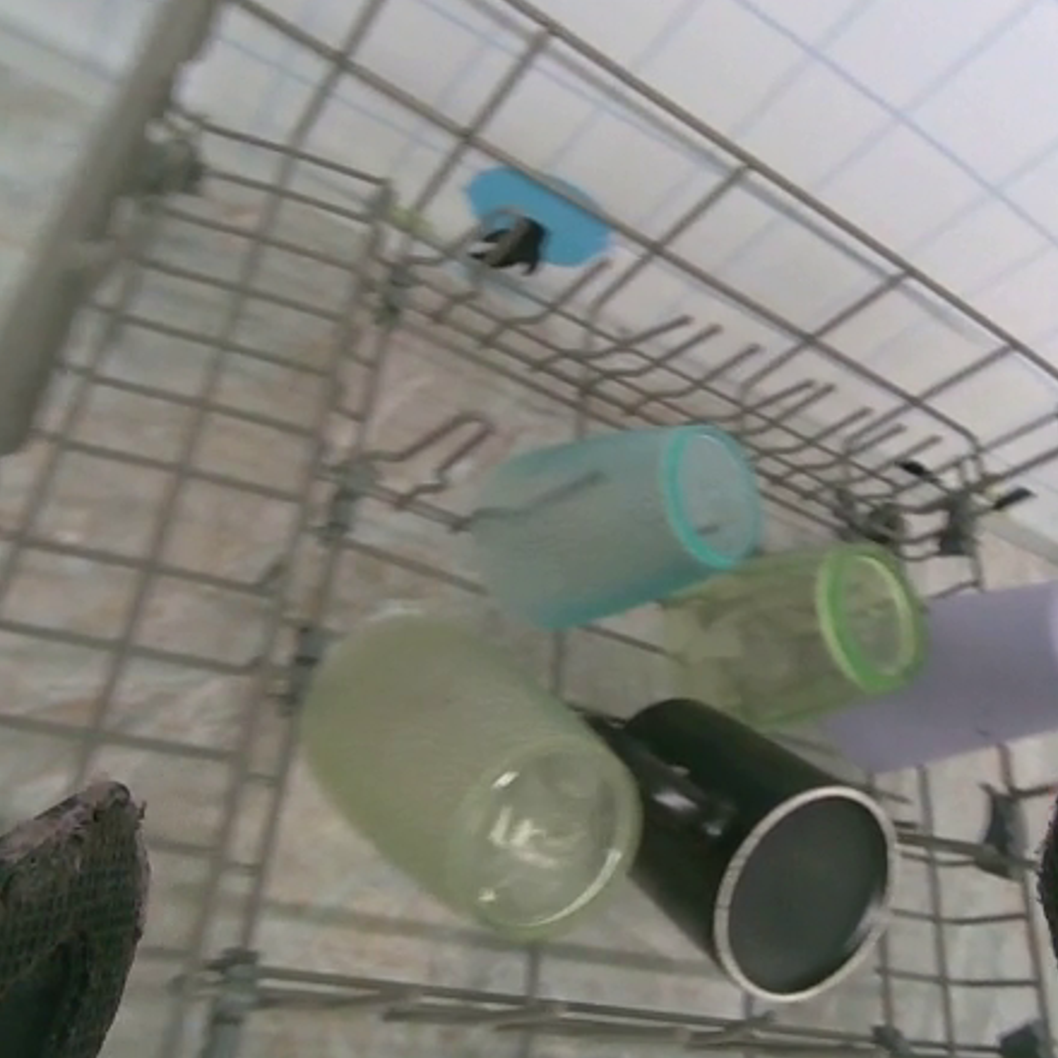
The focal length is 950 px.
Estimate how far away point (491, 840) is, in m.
0.244
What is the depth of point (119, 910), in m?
0.090
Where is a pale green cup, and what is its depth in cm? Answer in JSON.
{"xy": [470, 768], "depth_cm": 25.2}
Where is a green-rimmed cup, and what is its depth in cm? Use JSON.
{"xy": [804, 633], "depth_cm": 38.1}
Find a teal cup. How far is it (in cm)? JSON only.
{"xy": [611, 525], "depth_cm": 34.1}
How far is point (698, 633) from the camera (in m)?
0.423
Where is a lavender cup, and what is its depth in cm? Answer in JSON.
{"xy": [984, 674], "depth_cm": 41.6}
